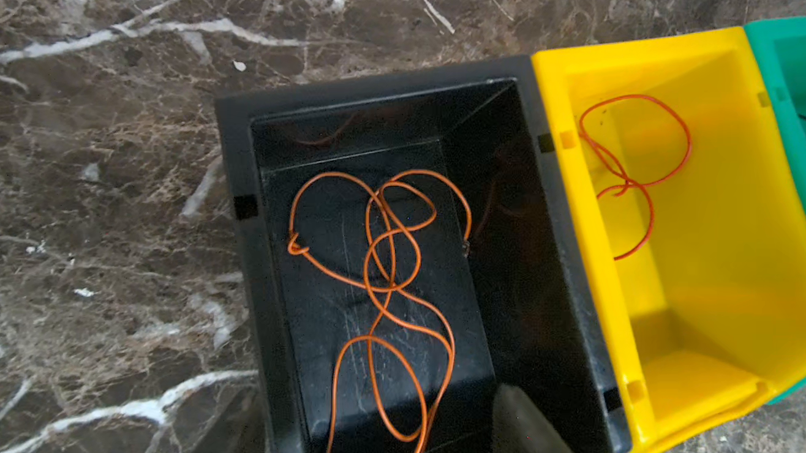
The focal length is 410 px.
Which direction, right or left, gets the black bin at (x=528, y=343) over to the yellow plastic bin at (x=716, y=307)? right
Moving the gripper 3 cm ahead, are its fingertips left short of the black bin at (x=528, y=343)? Return a boolean. true
Does moving the gripper forward 14 cm result in the fingertips passing the yellow plastic bin at (x=716, y=307)? Return a boolean. true
